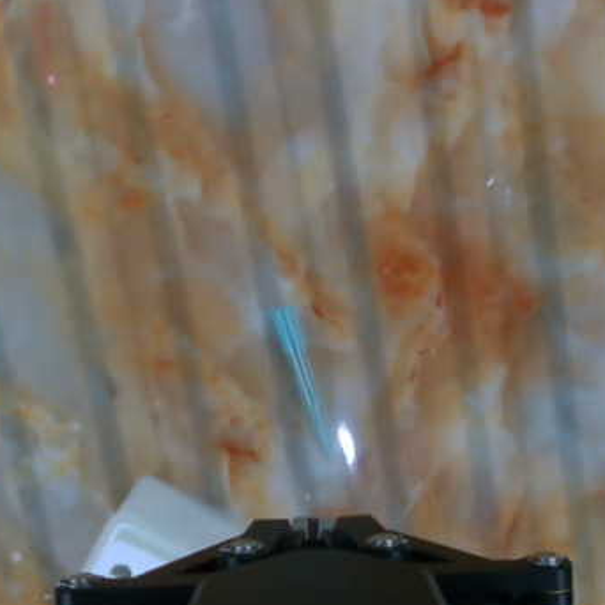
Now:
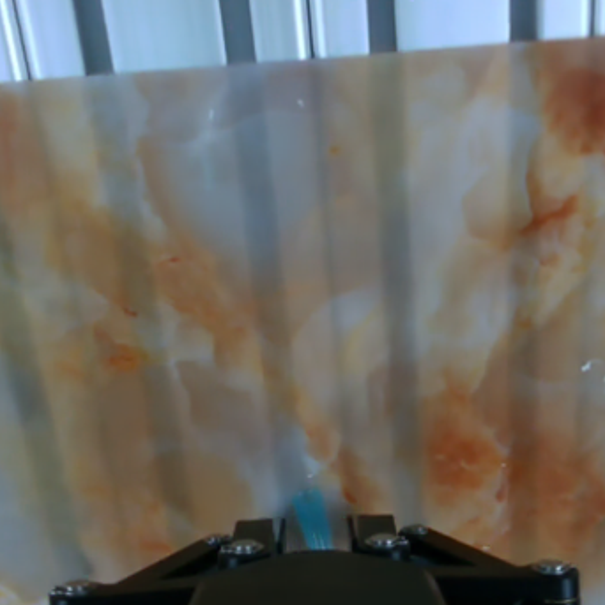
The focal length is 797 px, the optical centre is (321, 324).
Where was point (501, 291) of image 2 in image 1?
[416, 123]
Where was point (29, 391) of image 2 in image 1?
[62, 231]
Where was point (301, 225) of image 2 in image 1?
[260, 81]
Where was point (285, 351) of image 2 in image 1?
[256, 185]
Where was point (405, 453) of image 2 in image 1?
[359, 268]
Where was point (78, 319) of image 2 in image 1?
[98, 168]
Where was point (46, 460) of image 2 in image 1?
[77, 291]
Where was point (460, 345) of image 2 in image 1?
[391, 171]
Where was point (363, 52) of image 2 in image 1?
out of view
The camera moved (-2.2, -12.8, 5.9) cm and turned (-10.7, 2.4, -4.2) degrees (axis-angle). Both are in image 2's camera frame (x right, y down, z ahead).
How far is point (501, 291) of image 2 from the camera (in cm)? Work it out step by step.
In image 1: (416, 123)
Lens distortion: small
Without the rotation = (416, 123) rotated by (10.7, -2.4, 4.2) degrees = (409, -37)
Disparity in y = -37 - 291 = -328 px
Pixels from centre = -37 - 324 = -361 px
Depth = (focal length * move down - pixels from centre * move ahead) / disparity = (797 * (-12.8) - (-361) * 5.9) / (-328) = (-10201.6 - (-2129.9)) / (-328) = -8071.7 / (-328) = 24.6 cm
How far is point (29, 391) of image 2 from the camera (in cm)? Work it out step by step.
In image 1: (62, 231)
Lens distortion: small
Without the rotation = (62, 231) rotated by (10.7, -2.4, 4.2) degrees = (26, 51)
Disparity in y = 51 - 391 = -340 px
Pixels from centre = 51 - 324 = -273 px
Depth = (focal length * move down - pixels from centre * move ahead) / disparity = (797 * (-12.8) - (-273) * 5.9) / (-340) = (-10201.6 - (-1610.7)) / (-340) = -8590.9 / (-340) = 25.3 cm
